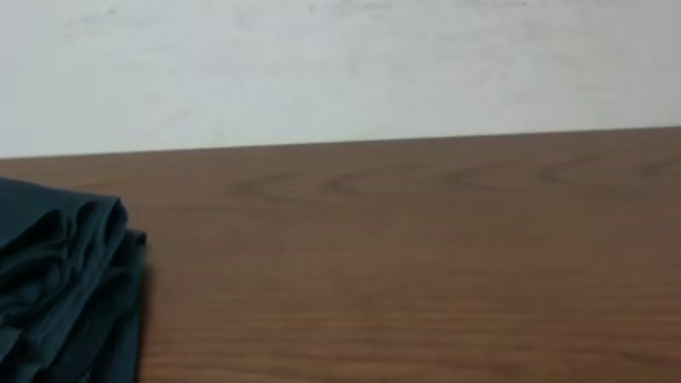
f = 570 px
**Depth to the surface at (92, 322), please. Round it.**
30 cm

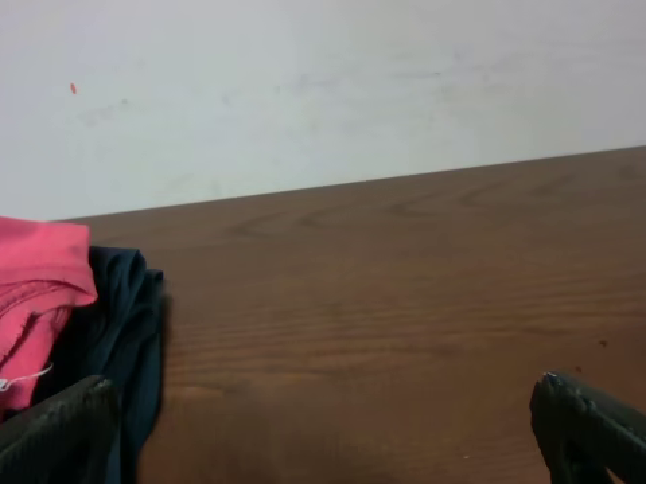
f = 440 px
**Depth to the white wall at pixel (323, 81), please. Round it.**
56 cm

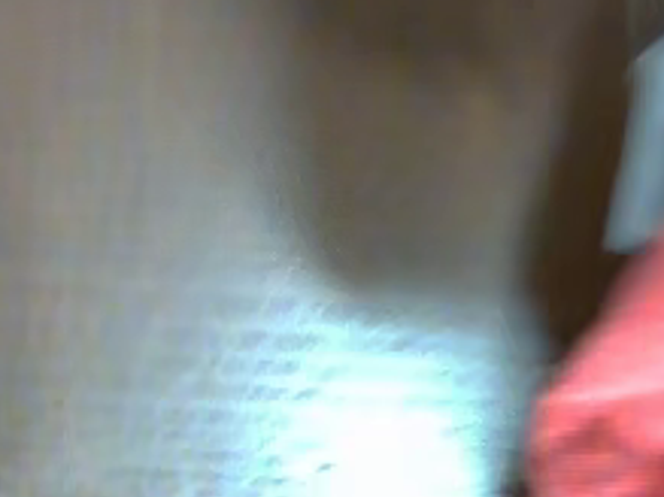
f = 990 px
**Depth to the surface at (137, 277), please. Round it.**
16 cm

